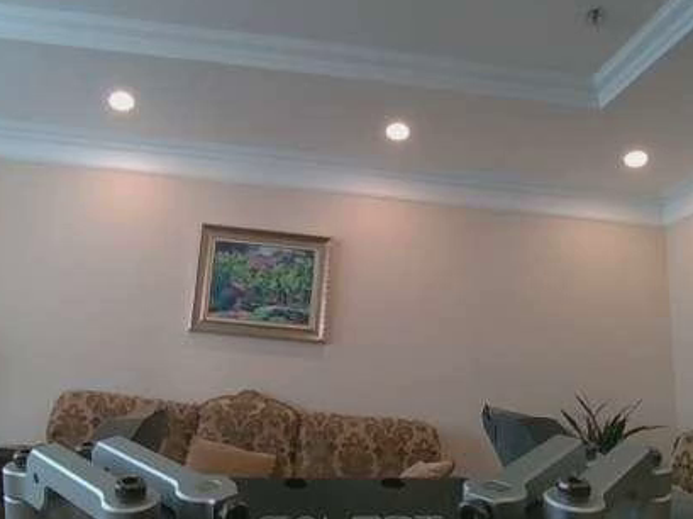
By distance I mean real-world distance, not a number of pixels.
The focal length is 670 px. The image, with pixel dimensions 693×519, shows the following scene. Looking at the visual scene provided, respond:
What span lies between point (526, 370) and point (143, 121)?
8.927 feet

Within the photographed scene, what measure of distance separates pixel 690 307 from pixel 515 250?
1.087 m

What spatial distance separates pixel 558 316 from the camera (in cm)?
421.3

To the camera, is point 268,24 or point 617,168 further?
point 617,168

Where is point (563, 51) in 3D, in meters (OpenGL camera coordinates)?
(1.020, 0.982, -3.221)

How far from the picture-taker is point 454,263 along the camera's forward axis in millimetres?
4191

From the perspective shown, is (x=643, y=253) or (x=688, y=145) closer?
(x=688, y=145)

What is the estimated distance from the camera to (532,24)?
3.019 metres

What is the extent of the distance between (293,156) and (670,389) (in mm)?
2733

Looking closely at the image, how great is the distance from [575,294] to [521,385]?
0.703 metres

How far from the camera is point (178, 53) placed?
3.118 metres

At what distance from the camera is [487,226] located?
4.301 metres

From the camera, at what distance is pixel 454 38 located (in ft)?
10.290

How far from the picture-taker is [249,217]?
13.256 feet

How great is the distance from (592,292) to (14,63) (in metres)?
3.606

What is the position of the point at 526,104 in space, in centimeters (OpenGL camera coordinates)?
(90.9, 79.0, -346.1)

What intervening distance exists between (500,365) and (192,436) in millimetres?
1873

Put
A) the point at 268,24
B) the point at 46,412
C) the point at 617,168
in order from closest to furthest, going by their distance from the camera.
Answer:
the point at 268,24 → the point at 46,412 → the point at 617,168

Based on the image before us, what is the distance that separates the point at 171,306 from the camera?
3811 millimetres

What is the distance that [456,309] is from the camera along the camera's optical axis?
13.488 ft

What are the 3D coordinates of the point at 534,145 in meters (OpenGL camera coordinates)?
(1.071, 0.655, -3.897)

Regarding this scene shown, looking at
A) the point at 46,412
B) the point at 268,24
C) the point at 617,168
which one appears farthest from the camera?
the point at 617,168
